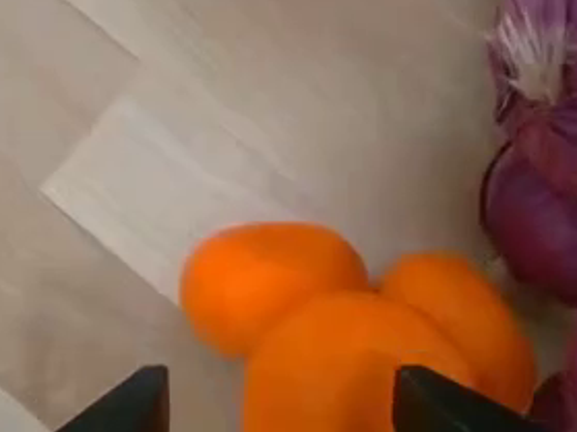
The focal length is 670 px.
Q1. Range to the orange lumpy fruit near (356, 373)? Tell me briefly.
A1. Close to 0.120 metres.

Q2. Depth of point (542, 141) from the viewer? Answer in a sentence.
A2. It's roughly 0.144 metres from the lens.

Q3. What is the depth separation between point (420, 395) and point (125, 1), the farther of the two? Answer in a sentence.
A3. It's 0.111 metres deeper.

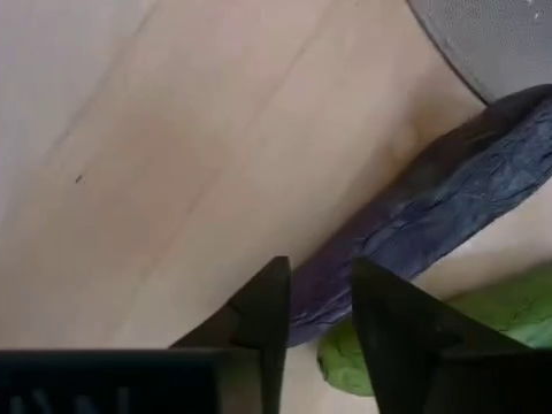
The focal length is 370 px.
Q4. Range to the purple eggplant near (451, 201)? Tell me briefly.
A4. Close to 0.128 metres.

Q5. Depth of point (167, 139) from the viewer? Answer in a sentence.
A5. It's roughly 0.122 metres from the lens.

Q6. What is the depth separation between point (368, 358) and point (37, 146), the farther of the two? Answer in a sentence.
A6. It's 0.029 metres deeper.

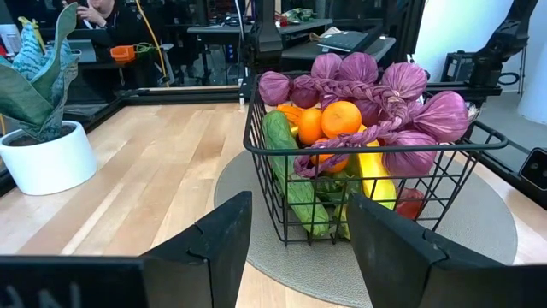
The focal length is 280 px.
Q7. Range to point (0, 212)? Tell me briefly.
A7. Close to 0.350 metres.

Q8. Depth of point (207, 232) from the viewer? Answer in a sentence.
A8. It's roughly 0.070 metres from the lens.

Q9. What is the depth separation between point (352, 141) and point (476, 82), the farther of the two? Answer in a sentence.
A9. It's 0.502 metres deeper.

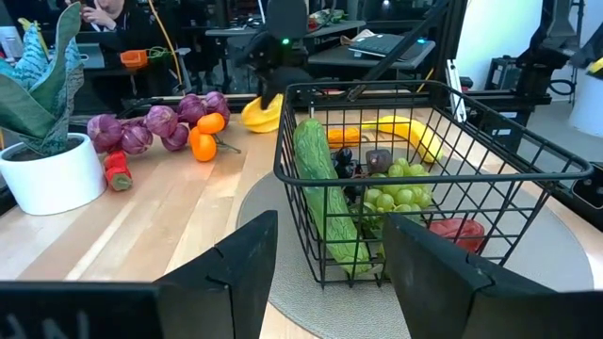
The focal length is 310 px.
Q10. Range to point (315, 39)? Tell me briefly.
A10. Close to 1.087 metres.

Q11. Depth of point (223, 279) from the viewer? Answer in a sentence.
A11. It's roughly 0.060 metres from the lens.

